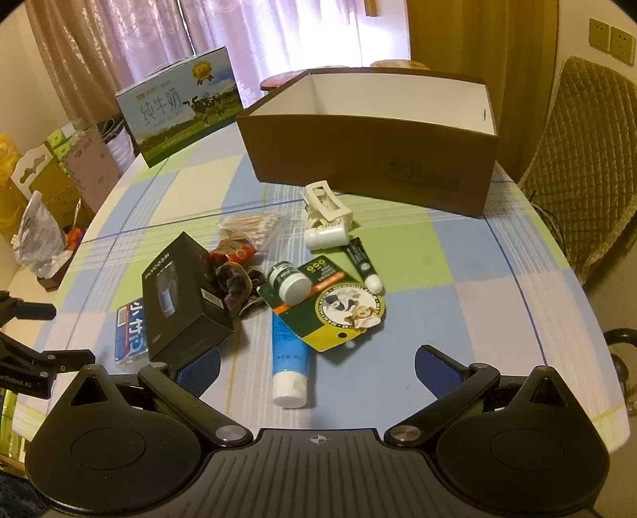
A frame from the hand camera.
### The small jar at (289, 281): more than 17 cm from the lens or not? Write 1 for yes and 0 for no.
1

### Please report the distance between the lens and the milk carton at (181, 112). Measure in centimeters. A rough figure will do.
Maybe 56 cm.

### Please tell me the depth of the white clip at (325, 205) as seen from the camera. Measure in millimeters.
It's about 366 mm away.

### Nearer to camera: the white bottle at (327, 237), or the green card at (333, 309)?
The green card is closest.

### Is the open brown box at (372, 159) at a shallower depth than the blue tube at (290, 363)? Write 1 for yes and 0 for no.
0

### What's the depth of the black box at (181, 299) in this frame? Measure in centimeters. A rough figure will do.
That's 26 cm.

